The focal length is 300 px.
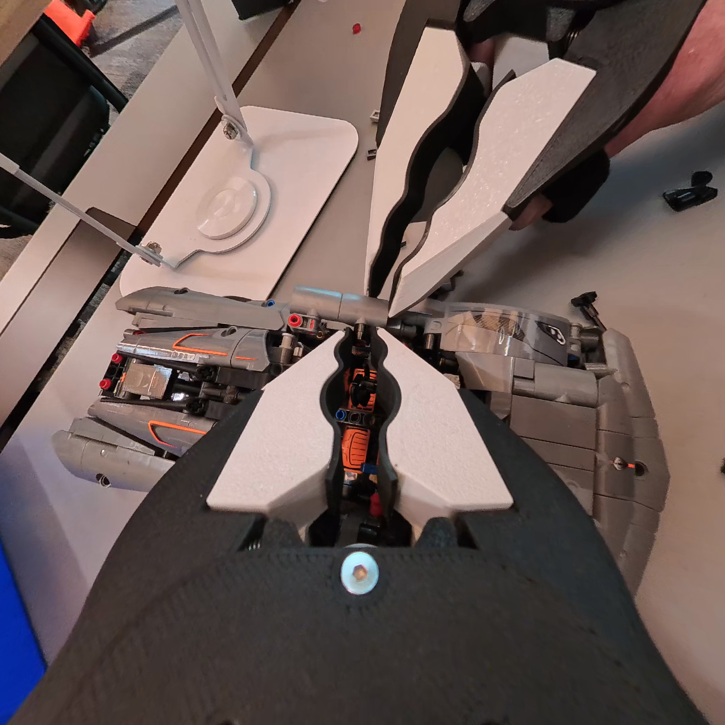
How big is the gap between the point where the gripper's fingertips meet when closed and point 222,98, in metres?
0.249

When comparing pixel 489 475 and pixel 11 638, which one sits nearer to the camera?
pixel 489 475

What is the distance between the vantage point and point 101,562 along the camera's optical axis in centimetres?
22.0

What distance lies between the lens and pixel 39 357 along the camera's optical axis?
30.0 cm

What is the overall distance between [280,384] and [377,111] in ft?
0.885

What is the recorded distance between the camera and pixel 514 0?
0.316 ft

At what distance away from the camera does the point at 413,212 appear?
138 millimetres

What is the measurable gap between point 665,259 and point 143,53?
10.072ft

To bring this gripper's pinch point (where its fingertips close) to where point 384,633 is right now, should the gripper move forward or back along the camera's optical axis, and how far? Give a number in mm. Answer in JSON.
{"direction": "back", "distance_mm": 109}

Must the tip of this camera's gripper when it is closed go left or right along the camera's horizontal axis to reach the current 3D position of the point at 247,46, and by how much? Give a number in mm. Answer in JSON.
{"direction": "left", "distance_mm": 129}

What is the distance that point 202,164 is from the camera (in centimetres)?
30.0

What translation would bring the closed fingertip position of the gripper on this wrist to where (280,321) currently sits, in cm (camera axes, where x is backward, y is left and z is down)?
(-0.7, 4.3, -0.6)

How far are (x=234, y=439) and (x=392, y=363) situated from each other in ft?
0.181

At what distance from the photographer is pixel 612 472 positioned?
4.47 inches

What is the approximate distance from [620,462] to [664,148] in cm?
20.2

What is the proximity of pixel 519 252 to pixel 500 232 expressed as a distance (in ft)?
0.312

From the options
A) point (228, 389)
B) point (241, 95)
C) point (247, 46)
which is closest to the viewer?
point (228, 389)

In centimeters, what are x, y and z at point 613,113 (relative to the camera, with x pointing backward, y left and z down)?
(-8.6, -7.1, -7.0)

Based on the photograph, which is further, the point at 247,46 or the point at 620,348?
the point at 247,46

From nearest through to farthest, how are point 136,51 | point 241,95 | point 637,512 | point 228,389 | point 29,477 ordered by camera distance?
point 637,512
point 228,389
point 29,477
point 241,95
point 136,51

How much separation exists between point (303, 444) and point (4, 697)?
0.962 feet

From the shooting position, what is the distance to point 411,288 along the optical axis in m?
0.134

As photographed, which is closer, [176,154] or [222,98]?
[222,98]

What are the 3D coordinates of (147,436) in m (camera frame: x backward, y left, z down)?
(-0.151, 0.106, 0.037)

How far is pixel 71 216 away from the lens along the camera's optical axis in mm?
350

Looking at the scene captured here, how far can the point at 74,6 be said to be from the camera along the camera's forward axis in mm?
2352

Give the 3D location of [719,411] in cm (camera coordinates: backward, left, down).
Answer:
(-14.6, -17.1, 2.3)
